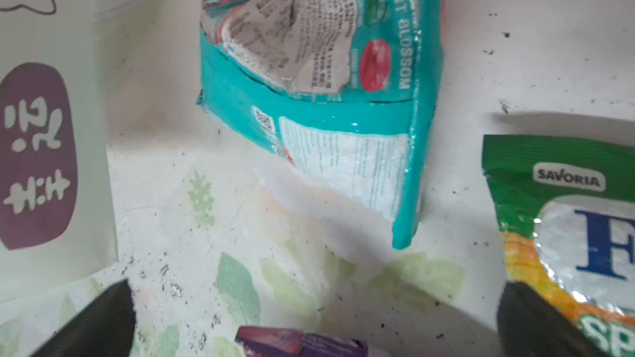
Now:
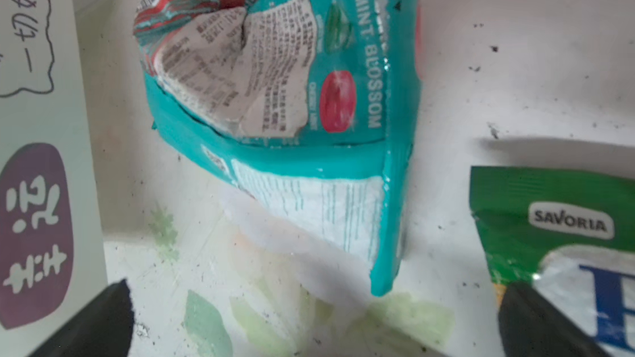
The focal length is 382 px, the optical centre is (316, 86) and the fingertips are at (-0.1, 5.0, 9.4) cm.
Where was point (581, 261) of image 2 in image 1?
[577, 207]
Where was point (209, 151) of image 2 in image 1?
[259, 111]
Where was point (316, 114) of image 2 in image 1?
[357, 75]
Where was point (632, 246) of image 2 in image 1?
[620, 196]
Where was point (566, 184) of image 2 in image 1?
[566, 149]
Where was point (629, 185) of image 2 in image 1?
[620, 149]
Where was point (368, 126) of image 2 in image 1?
[399, 87]
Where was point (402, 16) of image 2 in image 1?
out of view
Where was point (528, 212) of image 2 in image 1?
[533, 171]
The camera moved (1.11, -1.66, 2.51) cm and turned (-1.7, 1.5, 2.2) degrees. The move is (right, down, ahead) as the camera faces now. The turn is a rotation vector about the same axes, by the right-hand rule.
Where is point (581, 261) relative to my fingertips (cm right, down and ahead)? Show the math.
In image 1: (577, 207)
Lens distortion: small
Without the rotation = (577, 207) rotated by (1.7, -1.5, -2.2) degrees = (565, 183)
Disparity in y = 183 − 261 = -78 px
Pixels from centre = 183 − 86 = 97 px
Depth = (focal length × move down − pixels from centre × move ahead) / disparity = (382 × (-1.66) − 97 × 2.51) / (-78) = (-634.12 − 243.47) / (-78) = -877.59 / (-78) = 11.3 cm
Right of the camera ≈ 7.9 cm
Down from the camera ≈ 4.8 cm
From the fingertips = (right, down, depth) − fingertips = (7.9, 4.8, 11.3) − (-0.1, 5.0, 9.4) = (8.0, -0.2, 1.9) cm
Is that point where the fingertips would close? no
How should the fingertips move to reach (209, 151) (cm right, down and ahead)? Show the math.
In image 1: (259, 111)
Lens distortion: small
Without the rotation = (259, 111) rotated by (1.7, -1.5, -2.2) degrees = (250, 102)
Disparity in y = 102 − 151 = -49 px
Pixels from centre = 102 − 86 = 16 px
Depth = (focal length × move down − pixels from centre × move ahead) / disparity = (382 × (-1.66) − 16 × 2.51) / (-49) = (-634.12 − 40.16) / (-49) = -674.28 / (-49) = 13.8 cm
Right of the camera ≈ -3.9 cm
Down from the camera ≈ 2.2 cm
From the fingertips = (right, down, depth) − fingertips = (-3.9, 2.2, 13.8) − (-0.1, 5.0, 9.4) = (-3.8, -2.8, 4.4) cm
Is that point where the fingertips would close? no
